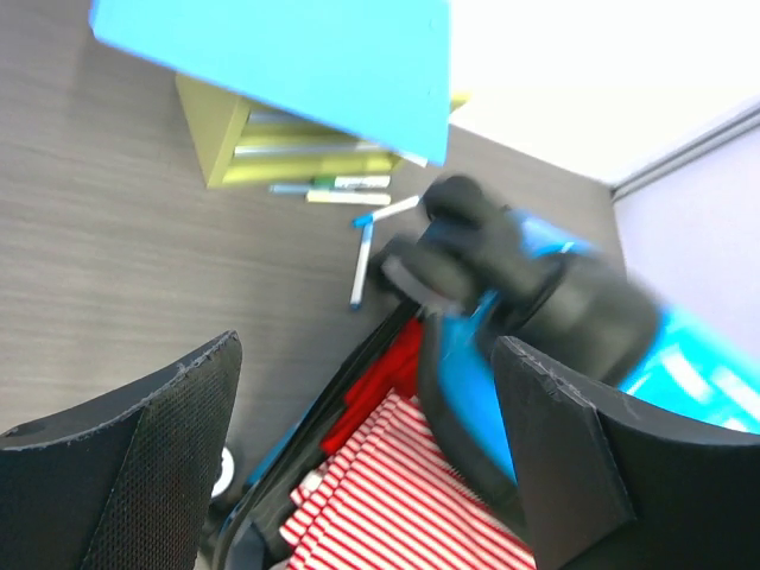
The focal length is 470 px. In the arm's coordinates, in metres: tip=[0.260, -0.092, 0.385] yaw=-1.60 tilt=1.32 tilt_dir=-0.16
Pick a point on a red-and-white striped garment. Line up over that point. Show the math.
Red-and-white striped garment: at (386, 505)
Going straight down, the gripper lands at: (195, 441)
Offset right in the picture ≈ 0.154 m
Offset up in the picture ≈ -0.056 m
Picture right, in the arm's axes = (cos(yaw), sin(yaw)) = (cos(-1.60), sin(-1.60)) = (-0.029, -1.000)
Picture up, in the arm's axes = (-sin(yaw), cos(yaw)) = (1.000, -0.029)
Move = offset right × picture right + offset up × picture up = 0.154 × (-0.029, -1.000) + (-0.056) × (1.000, -0.029) = (-0.060, -0.152) m
Goal = tip + move = (0.260, -0.092) + (-0.060, -0.152) = (0.200, -0.244) m
Distance to move = √((-0.060)² + (-0.152)²) = 0.163 m
Lined up to begin with (within 0.02 m)? 0.163 ≥ 0.02, so no
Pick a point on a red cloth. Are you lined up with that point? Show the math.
Red cloth: at (394, 371)
Going straight down, the gripper lands at: (195, 441)
Offset right in the picture ≈ 0.169 m
Offset up in the picture ≈ 0.069 m
Picture right, in the arm's axes = (cos(yaw), sin(yaw)) = (cos(-1.60), sin(-1.60)) = (-0.029, -1.000)
Picture up, in the arm's axes = (-sin(yaw), cos(yaw)) = (1.000, -0.029)
Move = offset right × picture right + offset up × picture up = 0.169 × (-0.029, -1.000) + 0.069 × (1.000, -0.029) = (0.064, -0.171) m
Goal = tip + move = (0.260, -0.092) + (0.064, -0.171) = (0.324, -0.263) m
Distance to move = √(0.064² + (-0.171)²) = 0.183 m
Lined up (within 0.02 m)? 0.183 ≥ 0.02, so no
